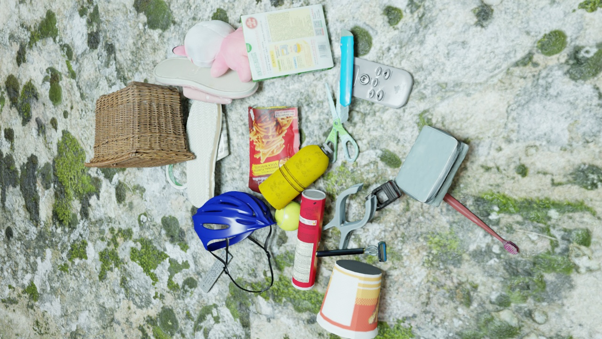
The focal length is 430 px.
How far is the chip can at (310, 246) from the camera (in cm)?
91.6
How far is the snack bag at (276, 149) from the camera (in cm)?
96.5
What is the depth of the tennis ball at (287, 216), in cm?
94.3
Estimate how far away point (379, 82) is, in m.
0.84
